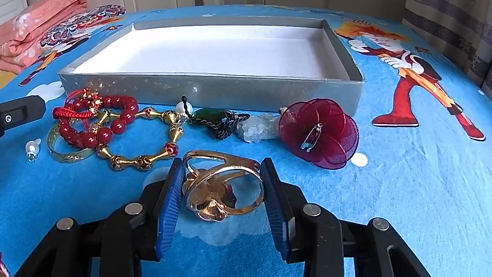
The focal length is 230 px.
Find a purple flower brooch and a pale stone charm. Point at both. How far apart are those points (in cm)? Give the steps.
Purple flower brooch: pixel (318, 134), depth ~ 12.1 cm
Pale stone charm: pixel (258, 129), depth ~ 15.0 cm
Gap across the image ~ 3.0 cm
Depth gap = 15.0 - 12.1 = 2.9 cm
Straight-line distance = sqrt(gap across the image**2 + depth gap**2) = sqrt(3.0**2 + 2.9**2) = 4.2 cm
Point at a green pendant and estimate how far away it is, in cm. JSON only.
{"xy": [212, 117], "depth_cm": 16.9}
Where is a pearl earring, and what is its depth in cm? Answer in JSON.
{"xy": [32, 150], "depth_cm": 15.0}
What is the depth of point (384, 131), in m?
0.150
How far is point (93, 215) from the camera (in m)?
0.113
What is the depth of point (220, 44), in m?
0.296
